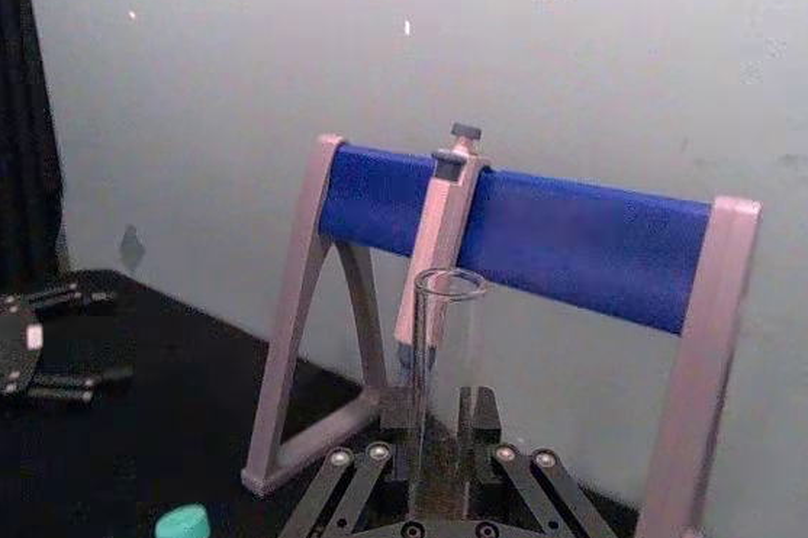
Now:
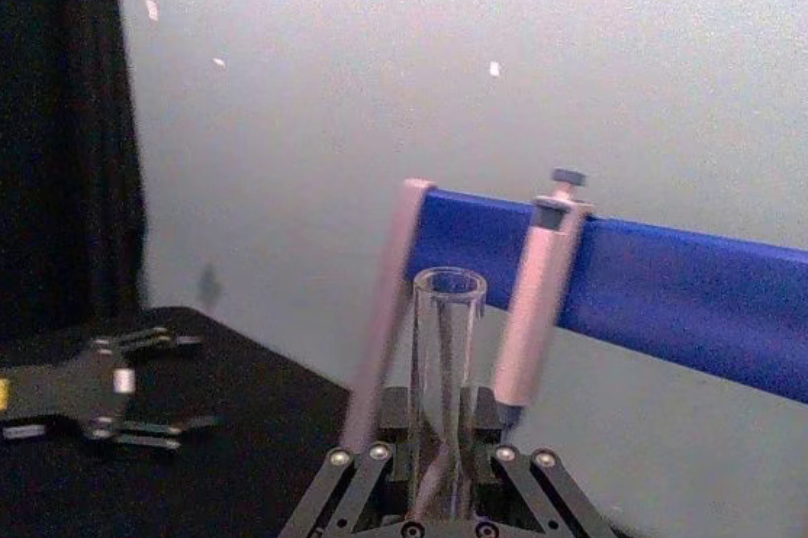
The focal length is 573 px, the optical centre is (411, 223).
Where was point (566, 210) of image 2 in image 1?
[464, 163]
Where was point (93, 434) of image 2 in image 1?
[4, 389]
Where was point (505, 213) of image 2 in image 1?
[408, 167]
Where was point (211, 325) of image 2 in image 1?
[131, 285]
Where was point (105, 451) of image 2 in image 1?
[16, 405]
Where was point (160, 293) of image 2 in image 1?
[80, 256]
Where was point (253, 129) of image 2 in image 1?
[170, 87]
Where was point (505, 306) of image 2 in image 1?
[409, 254]
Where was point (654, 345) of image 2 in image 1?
[541, 287]
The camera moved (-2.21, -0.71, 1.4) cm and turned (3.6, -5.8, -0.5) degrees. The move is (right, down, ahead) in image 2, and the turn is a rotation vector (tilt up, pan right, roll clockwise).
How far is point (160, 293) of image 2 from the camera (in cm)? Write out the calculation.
Match in image 1: (80, 256)
Lens distortion: small
With the camera's turn undone = (80, 256) rotated by (-3.6, 5.8, 0.5) degrees = (151, 287)
Parallax in x = 151 - 160 = -9 px, too small to triangulate
Depth: about 98.5 cm
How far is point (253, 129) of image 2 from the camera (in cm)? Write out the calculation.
Match in image 1: (170, 87)
Lens distortion: small
With the camera's turn undone = (170, 87) rotated by (-3.6, 5.8, 0.5) degrees = (239, 127)
Parallax in x = 239 - 253 = -14 px
Pixels from centre = 239 - 411 = -172 px
Depth = (focal length * move right - pixels from centre * move ahead) / parallax = (573 * (-2.21) - (-172) * 1.4) / (-14) = (-1266.33 - (-240.8)) / (-14) = -1025.53 / (-14) = 73.3 cm
